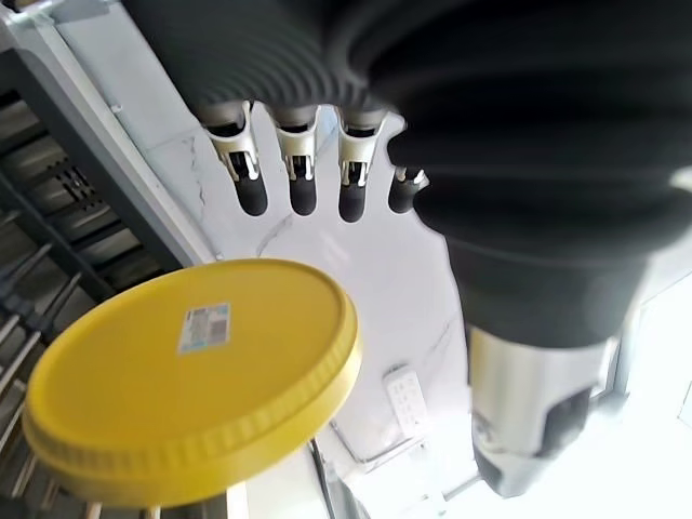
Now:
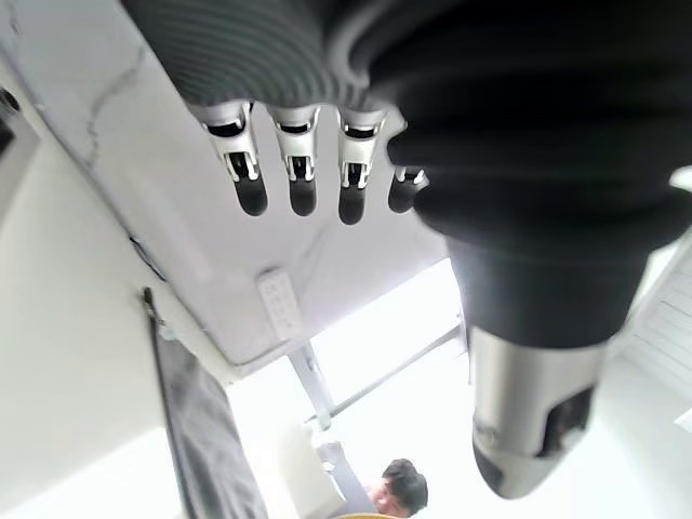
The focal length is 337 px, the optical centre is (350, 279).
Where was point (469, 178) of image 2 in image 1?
on the gripper
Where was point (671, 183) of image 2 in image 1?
on the gripper
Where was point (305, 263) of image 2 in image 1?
[432, 357]
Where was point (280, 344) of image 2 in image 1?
[404, 441]
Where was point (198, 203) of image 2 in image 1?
hidden
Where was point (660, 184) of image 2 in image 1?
on the gripper
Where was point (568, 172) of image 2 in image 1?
on the gripper
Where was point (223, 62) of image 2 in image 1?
on the gripper
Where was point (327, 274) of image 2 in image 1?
[453, 365]
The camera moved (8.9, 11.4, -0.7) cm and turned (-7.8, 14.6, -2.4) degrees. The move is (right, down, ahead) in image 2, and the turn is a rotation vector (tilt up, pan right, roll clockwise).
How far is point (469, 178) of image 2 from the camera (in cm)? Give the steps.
In image 1: it moves with the camera, so can't triangulate
Depth ≈ 5.9 cm
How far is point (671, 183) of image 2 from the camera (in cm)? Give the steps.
In image 1: it moves with the camera, so can't triangulate
Depth ≈ 5.2 cm
